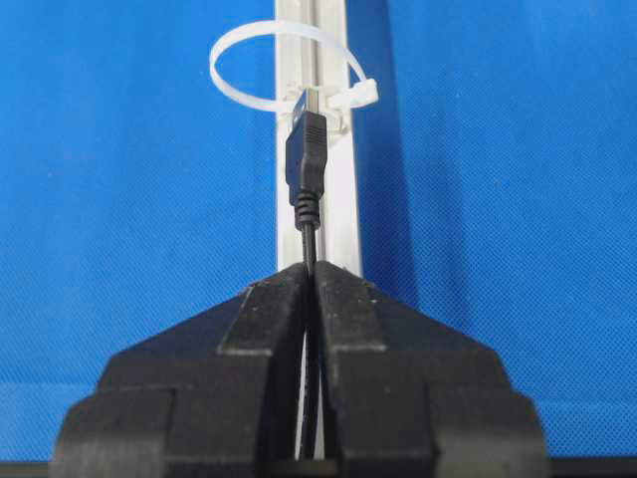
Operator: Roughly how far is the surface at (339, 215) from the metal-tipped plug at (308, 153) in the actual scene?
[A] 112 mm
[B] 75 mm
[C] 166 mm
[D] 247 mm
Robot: B
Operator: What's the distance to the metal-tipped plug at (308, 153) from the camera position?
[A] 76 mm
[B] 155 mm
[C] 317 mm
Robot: B
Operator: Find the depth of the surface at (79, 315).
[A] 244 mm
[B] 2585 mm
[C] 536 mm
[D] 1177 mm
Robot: A
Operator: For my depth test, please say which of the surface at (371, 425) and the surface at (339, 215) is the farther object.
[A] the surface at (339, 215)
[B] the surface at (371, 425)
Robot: A
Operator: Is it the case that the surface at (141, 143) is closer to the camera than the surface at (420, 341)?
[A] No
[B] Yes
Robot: A
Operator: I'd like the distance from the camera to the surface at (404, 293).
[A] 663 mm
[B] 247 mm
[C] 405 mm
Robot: B
